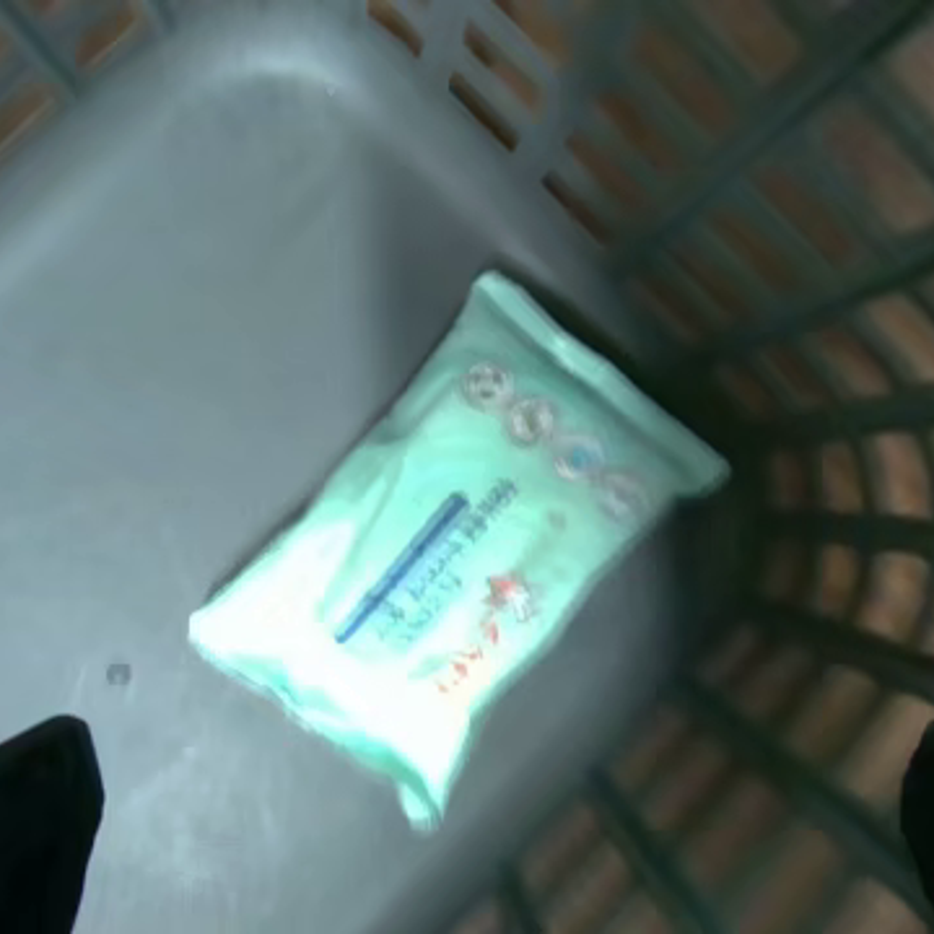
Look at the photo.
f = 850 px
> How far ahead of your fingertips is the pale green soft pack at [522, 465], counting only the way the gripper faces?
0.125 meters
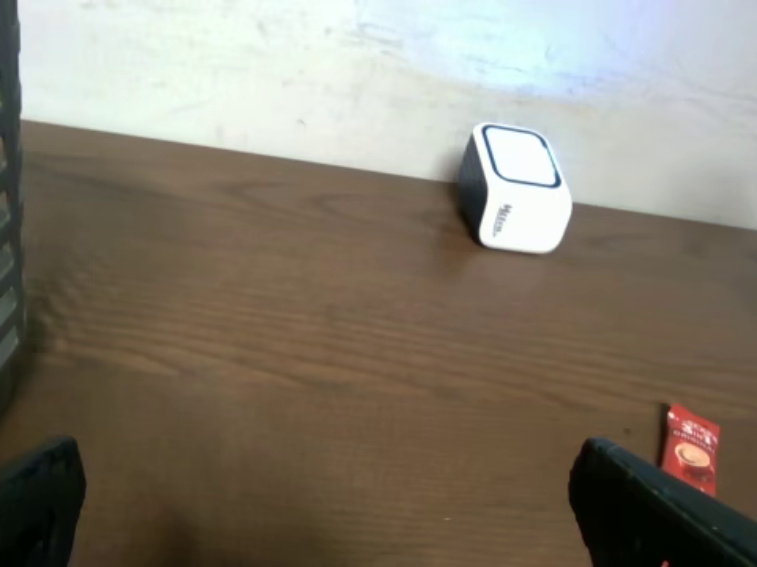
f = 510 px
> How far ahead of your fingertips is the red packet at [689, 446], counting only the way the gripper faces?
0.178 meters
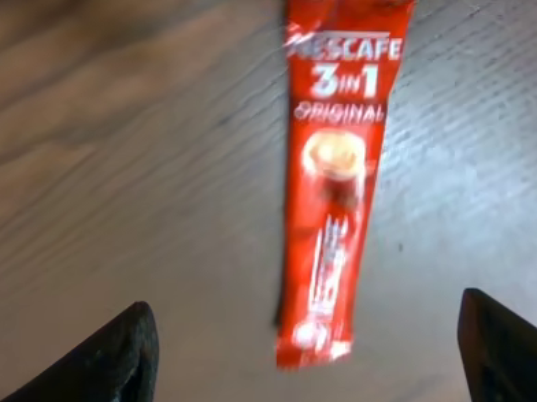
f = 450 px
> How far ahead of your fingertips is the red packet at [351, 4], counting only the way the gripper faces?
0.048 meters
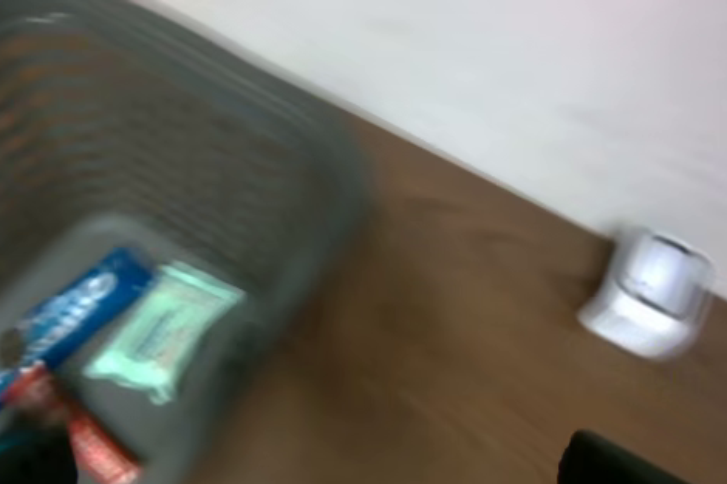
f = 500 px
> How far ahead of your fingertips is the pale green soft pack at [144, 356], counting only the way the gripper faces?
0.304 meters
